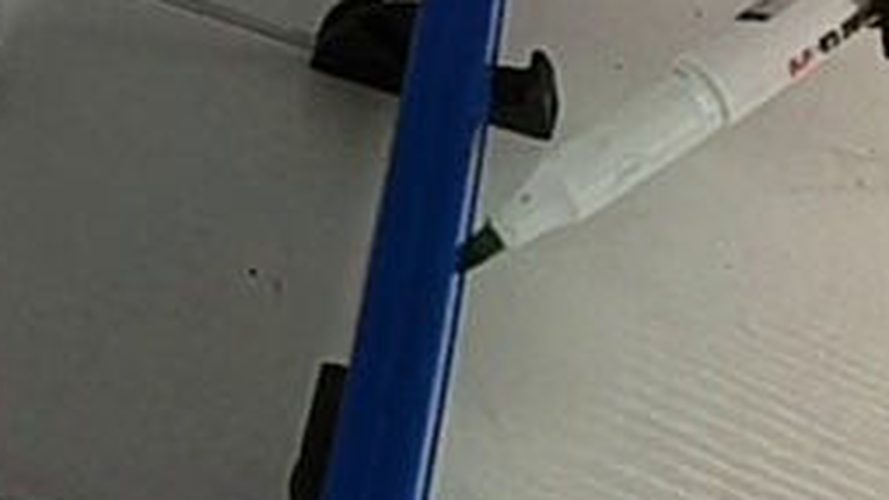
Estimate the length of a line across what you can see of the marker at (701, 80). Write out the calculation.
Real size: about 1.0 cm
Edge pixels: (682, 53), (733, 124)
Size in pixels = sqrt((733 - 682)^2 + (124 - 53)^2) = 87 px
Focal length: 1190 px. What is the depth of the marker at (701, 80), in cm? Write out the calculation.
Depth = focal length * real size / size in pixels = 1190 * 1.0 / 87 = 13.7 cm
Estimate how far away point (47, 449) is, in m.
0.291
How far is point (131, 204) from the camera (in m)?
0.325
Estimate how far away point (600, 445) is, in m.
0.312
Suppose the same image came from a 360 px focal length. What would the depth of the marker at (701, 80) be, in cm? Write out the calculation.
Depth = focal length * real size / size in pixels = 360 * 1.0 / 87 = 4.1 cm
